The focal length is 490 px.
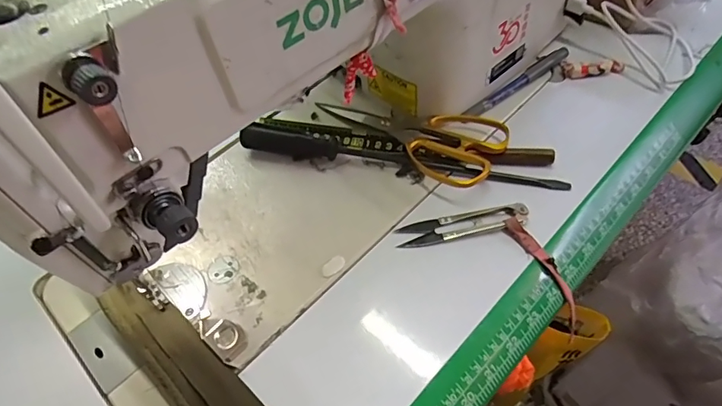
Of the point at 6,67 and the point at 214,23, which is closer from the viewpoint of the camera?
the point at 6,67

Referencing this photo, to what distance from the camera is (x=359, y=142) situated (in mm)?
445

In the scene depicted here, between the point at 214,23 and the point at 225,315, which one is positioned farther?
the point at 225,315

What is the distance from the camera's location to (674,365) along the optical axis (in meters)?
0.620

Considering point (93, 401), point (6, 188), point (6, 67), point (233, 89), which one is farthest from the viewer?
point (93, 401)

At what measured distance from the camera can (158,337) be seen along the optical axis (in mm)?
337

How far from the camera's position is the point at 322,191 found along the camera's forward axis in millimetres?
416

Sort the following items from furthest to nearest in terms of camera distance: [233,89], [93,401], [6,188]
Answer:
[93,401], [233,89], [6,188]

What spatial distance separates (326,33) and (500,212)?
192 mm

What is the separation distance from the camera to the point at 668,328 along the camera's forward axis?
0.605m

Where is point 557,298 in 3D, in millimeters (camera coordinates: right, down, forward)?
(146, 71, 357)

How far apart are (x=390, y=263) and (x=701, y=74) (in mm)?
355

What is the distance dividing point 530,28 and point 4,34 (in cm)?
40.0

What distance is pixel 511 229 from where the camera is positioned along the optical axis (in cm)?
36.7

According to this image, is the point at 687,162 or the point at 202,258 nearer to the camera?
the point at 202,258

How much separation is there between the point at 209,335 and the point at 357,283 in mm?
110

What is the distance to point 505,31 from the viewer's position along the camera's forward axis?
0.420 metres

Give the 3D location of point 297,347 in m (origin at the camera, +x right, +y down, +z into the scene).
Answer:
(-0.044, 0.100, 0.336)

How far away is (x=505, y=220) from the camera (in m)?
0.371

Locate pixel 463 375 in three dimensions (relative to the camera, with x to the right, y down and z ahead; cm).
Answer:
(6.8, 11.4, 31.9)

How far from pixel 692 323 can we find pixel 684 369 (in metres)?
0.068

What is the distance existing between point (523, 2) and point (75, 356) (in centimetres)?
44.5

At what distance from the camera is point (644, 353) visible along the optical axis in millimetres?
646
